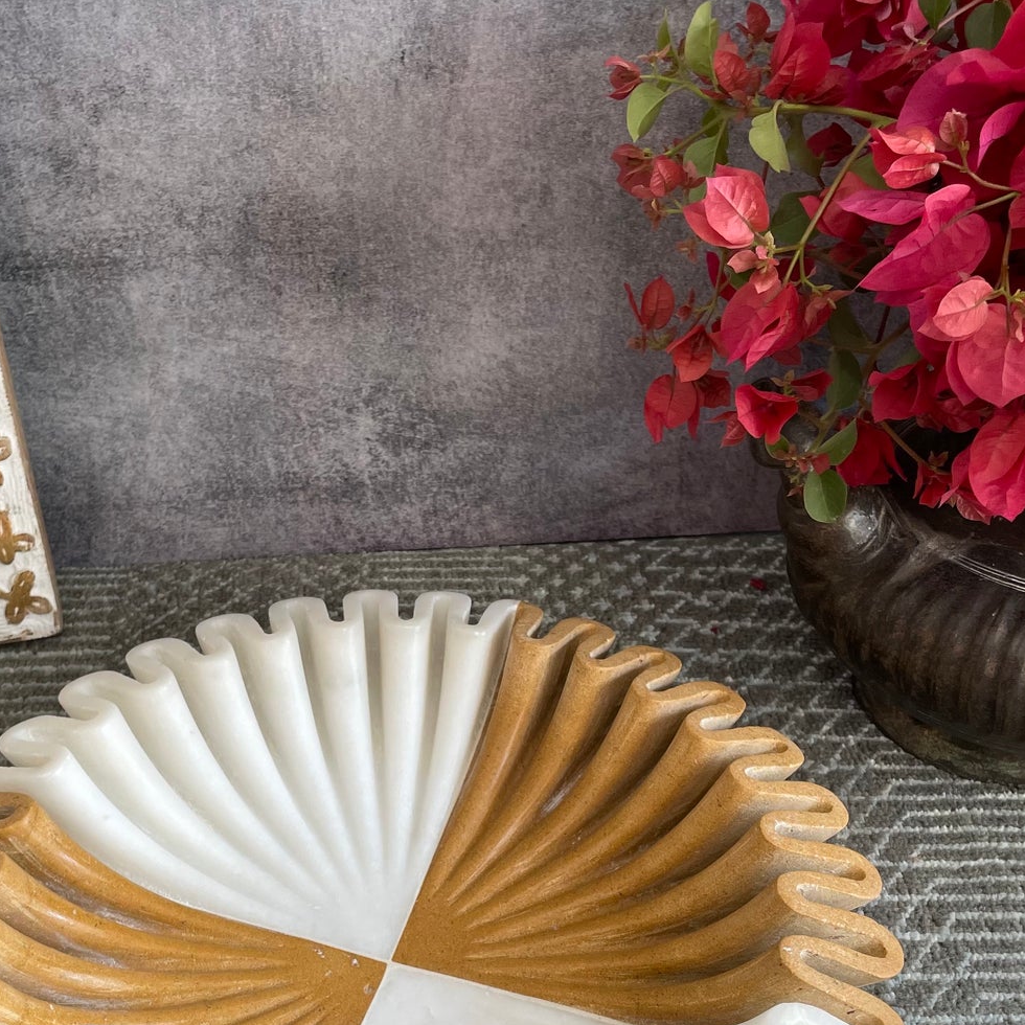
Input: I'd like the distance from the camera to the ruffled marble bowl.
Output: 581 millimeters.
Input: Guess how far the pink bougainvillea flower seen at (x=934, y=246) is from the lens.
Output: 506 millimeters.
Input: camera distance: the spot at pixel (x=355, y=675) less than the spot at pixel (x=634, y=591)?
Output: Yes.
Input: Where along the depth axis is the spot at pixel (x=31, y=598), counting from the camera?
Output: 732 millimeters.
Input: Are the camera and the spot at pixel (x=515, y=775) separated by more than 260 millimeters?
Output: Yes.
